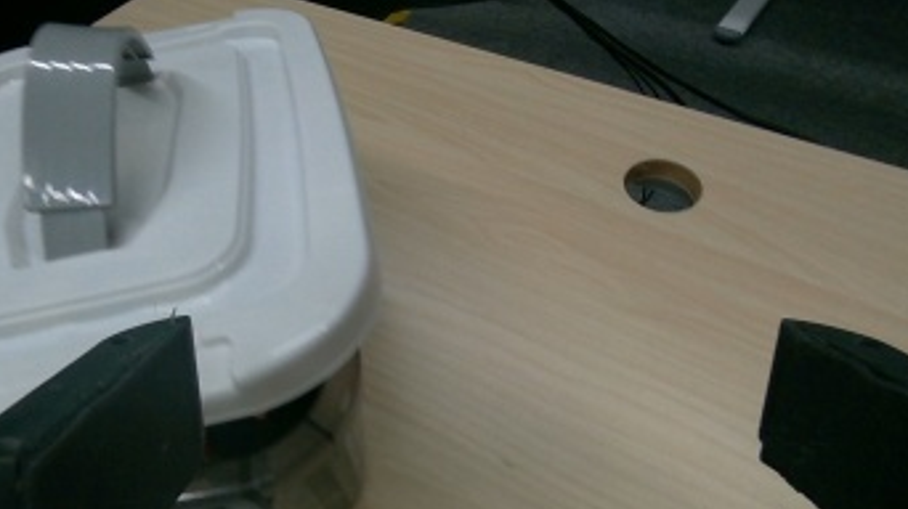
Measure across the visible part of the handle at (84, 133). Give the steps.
True size ≈ 8.3 cm
Edge pixels: (79, 254), (90, 26)
Apparent size = √((90 − 79)² + (254 − 26)²) = 228 px
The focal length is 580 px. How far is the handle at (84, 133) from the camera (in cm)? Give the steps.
Depth = focal length × true size / apparent size = 580 × 8.3 / 228 = 21.1 cm
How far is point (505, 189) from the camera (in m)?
0.387
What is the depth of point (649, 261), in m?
0.344
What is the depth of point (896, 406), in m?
0.067
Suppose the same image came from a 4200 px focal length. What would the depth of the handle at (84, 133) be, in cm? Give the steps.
Depth = focal length × true size / apparent size = 4200 × 8.3 / 228 = 152.9 cm
